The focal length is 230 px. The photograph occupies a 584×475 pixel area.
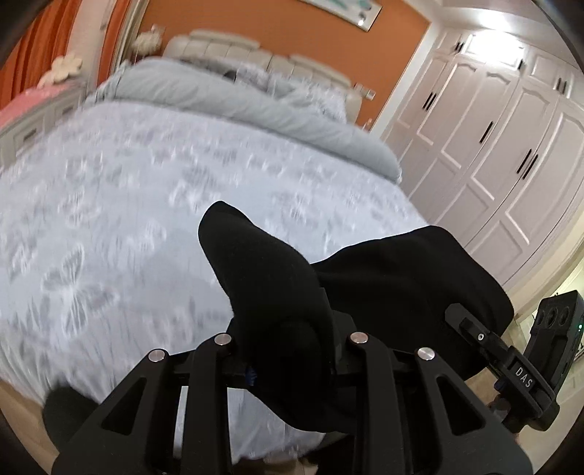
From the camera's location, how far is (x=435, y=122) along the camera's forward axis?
1.592 meters

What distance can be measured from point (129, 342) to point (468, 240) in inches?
70.87

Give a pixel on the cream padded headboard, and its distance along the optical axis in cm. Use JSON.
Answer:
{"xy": [256, 51], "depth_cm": 140.9}

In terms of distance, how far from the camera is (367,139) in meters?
1.105

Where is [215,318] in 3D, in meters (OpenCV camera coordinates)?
(-0.112, 0.121, 0.307)

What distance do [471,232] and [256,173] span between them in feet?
4.950

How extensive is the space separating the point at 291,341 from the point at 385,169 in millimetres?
1270

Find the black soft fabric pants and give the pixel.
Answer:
[394,270]

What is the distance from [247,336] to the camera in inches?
3.00

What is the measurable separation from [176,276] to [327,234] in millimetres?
380

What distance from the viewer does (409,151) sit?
1914 millimetres

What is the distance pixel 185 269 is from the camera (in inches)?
13.50

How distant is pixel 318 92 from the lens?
1.386 meters

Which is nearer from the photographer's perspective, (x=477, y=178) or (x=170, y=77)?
(x=170, y=77)

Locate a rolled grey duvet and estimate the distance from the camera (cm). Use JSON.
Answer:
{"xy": [226, 99], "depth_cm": 89.7}

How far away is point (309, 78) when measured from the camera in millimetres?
1570

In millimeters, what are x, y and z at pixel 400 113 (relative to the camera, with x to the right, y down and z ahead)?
(1257, -1414, 2068)

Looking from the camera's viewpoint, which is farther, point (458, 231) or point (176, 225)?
point (458, 231)

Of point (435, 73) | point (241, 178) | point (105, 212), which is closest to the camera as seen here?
point (105, 212)

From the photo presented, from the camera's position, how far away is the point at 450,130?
1434mm
